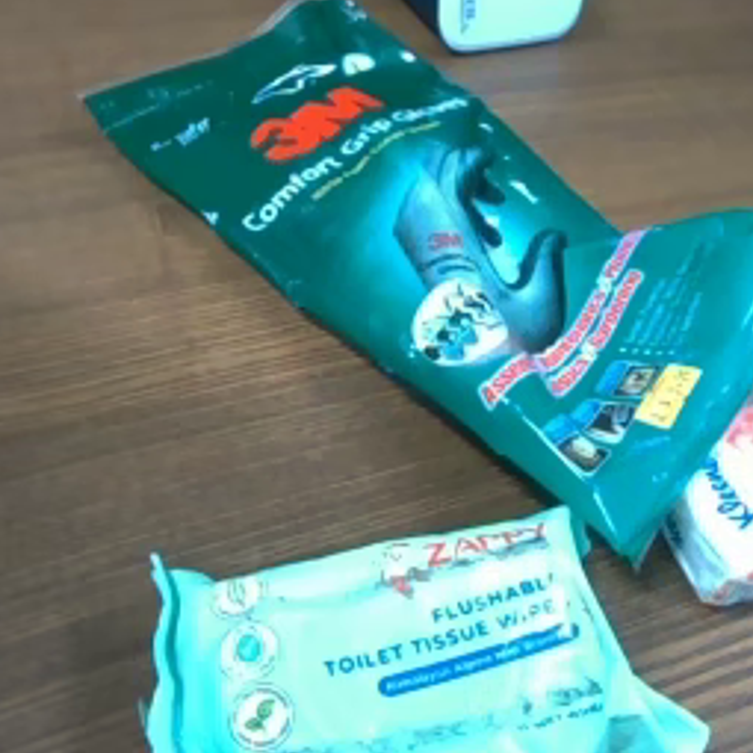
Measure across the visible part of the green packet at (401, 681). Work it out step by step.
True size ≈ 11.0 cm
Opposite edges: (147, 713), (621, 654)
Size in the image = √((621 - 147)² + (713 - 654)²) = 478 px
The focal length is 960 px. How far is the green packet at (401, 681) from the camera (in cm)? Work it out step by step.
Distance = focal length × true size / size in the image = 960 × 11.0 / 478 = 22.1 cm
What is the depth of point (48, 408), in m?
0.300
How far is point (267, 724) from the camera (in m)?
0.210
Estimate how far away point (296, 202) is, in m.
0.358
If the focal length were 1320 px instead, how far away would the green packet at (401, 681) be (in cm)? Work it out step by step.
Distance = focal length × true size / size in the image = 1320 × 11.0 / 478 = 30.4 cm
